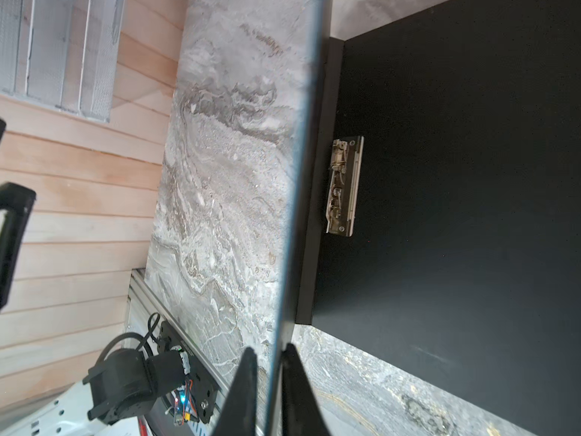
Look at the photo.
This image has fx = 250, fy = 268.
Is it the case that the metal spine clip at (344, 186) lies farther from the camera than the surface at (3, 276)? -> Yes.
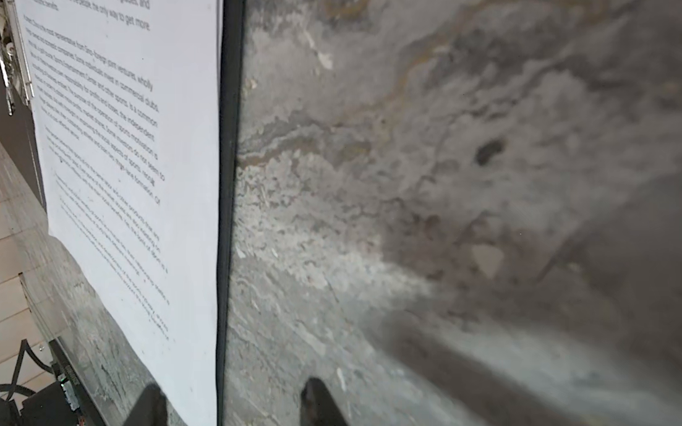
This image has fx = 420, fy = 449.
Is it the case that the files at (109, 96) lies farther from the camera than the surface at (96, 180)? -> No.
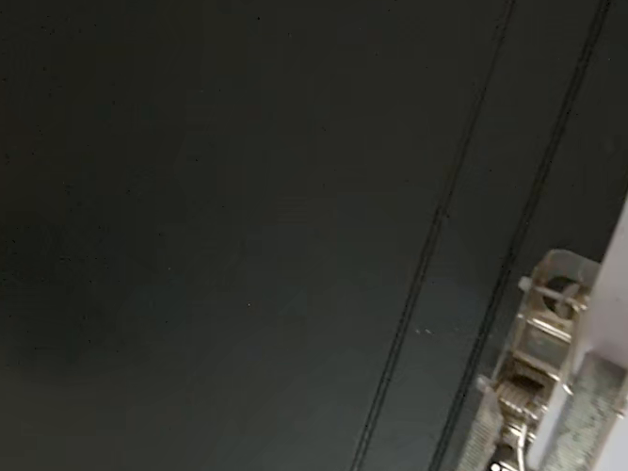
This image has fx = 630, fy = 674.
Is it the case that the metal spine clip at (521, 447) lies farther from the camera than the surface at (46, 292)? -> No.
